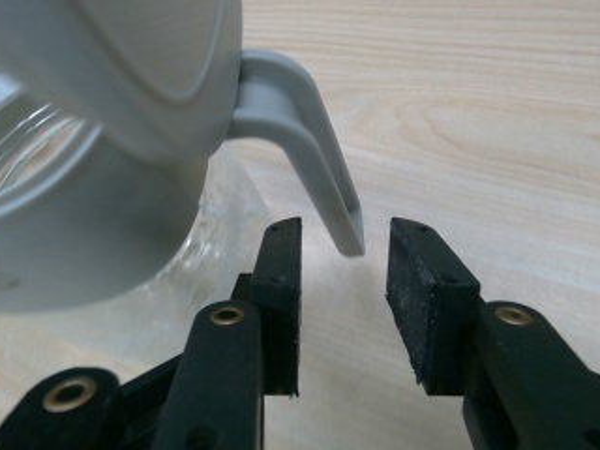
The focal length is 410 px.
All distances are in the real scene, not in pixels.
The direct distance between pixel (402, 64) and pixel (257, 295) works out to 18.0 cm.
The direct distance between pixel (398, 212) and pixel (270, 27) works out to 16.1 cm.
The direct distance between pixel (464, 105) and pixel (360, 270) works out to 9.6 cm.
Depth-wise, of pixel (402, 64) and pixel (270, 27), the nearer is pixel (402, 64).
